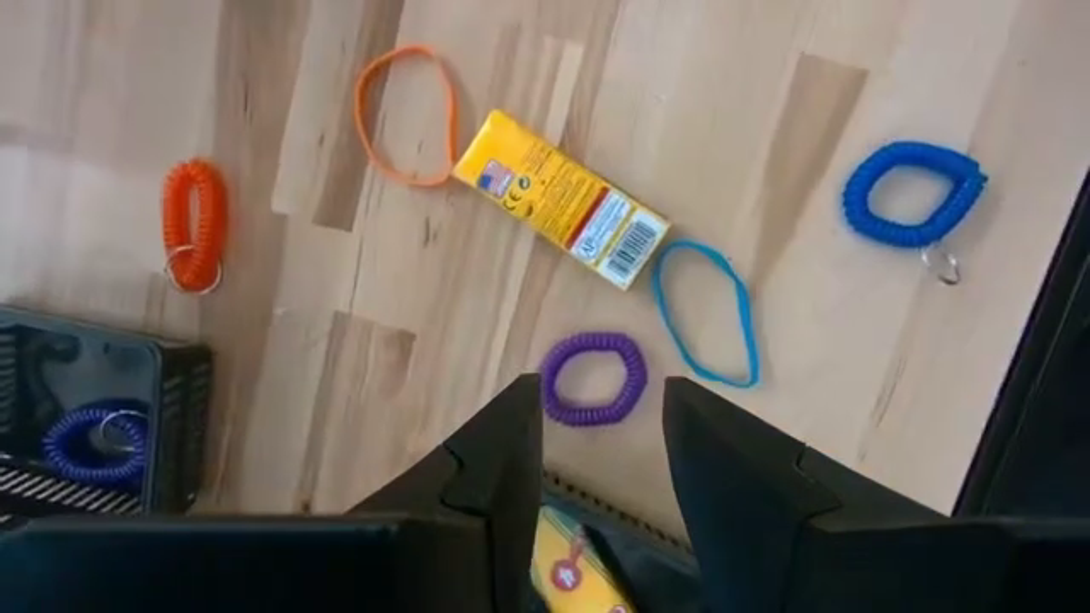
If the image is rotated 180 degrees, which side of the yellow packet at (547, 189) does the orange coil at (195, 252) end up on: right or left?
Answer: right
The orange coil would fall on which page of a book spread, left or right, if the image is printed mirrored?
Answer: right
